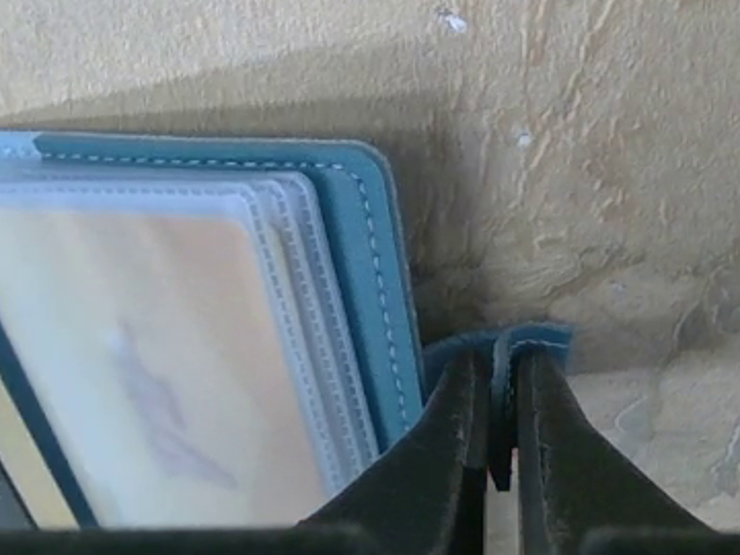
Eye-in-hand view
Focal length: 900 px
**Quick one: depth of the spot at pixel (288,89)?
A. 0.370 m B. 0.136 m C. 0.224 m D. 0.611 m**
B

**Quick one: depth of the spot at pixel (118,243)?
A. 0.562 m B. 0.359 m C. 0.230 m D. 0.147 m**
D

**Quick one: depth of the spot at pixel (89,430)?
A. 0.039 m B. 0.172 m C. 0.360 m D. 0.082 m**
B

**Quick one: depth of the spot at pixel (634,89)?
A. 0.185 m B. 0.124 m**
B

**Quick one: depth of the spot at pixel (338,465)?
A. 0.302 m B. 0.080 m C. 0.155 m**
C

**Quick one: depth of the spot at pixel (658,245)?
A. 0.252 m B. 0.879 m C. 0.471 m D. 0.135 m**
D

